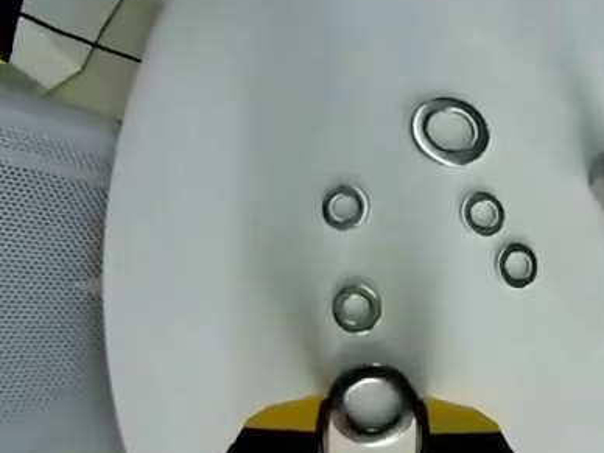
- Guess how far the table at <242, 64> is from the lens.
- The depth is 0.170 m.
- distance from camera to pixel <488, 145>?
- Somewhere near 0.124 m.
- how far is the table at <242, 64> from the washer at <372, 405> in real life
- I'd say 0.181 m.
